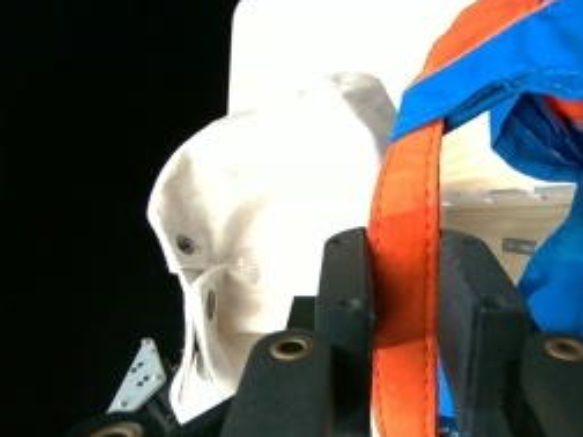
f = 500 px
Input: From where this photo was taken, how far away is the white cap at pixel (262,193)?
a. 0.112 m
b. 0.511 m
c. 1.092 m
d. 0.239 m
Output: d. 0.239 m
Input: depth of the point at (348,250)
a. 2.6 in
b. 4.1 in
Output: b. 4.1 in
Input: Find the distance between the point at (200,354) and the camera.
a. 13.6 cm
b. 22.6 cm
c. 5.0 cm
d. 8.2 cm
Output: b. 22.6 cm
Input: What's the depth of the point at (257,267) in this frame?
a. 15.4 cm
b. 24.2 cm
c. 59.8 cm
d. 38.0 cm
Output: b. 24.2 cm
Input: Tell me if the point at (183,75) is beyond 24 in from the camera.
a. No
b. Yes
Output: b. Yes
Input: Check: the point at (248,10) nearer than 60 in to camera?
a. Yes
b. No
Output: a. Yes
